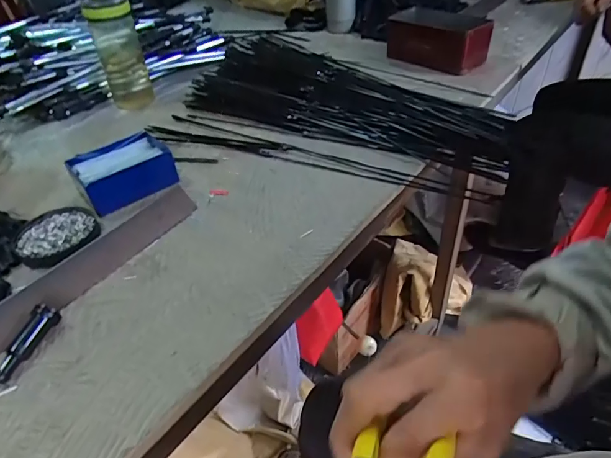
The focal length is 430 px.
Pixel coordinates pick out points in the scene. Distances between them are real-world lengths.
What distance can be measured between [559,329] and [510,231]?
0.970m

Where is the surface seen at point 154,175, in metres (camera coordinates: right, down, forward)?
(-0.191, -0.067, 0.548)

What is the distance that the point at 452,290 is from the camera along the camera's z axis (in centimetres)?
118.8

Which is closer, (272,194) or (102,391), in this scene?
(102,391)

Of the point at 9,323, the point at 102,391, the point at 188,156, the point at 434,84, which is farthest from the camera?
the point at 434,84

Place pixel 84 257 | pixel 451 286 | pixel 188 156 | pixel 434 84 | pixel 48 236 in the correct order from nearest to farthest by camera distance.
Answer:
pixel 84 257 → pixel 48 236 → pixel 188 156 → pixel 434 84 → pixel 451 286

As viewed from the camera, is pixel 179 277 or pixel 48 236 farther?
pixel 48 236

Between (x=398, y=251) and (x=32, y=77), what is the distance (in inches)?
36.96

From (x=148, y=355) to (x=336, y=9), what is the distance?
3.971 ft

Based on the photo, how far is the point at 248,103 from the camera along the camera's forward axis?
0.724 m

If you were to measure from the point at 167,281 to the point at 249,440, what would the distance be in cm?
76.1

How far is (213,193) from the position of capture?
544 millimetres

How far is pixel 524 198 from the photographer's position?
103.0cm

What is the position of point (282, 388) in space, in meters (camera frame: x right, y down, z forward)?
(-0.054, 0.377, 1.028)

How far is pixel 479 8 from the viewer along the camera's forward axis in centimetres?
91.7

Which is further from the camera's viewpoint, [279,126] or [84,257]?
[279,126]

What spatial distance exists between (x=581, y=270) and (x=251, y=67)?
0.648 m

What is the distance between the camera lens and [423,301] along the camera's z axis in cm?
111.8

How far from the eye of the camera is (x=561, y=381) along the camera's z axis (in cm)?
27.5

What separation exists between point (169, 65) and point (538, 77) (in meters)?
1.118

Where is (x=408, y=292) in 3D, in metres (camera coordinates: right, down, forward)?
(0.270, 0.166, 1.135)

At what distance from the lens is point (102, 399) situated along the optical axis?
13.14 inches

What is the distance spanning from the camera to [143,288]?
42.4 centimetres
